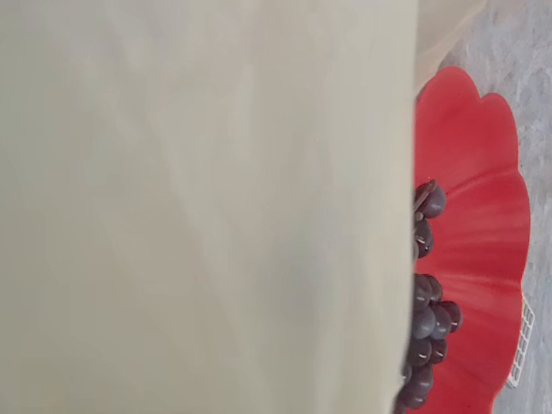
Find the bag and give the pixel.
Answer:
[106,172]

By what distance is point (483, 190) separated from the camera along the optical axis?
0.381 m

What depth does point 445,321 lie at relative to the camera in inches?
11.68

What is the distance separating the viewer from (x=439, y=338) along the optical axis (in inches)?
11.65

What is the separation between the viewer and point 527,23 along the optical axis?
48.7 cm

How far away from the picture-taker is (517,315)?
1.300 ft

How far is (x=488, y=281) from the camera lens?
39.8 cm

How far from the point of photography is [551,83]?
55.6cm

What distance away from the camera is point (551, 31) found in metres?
0.540
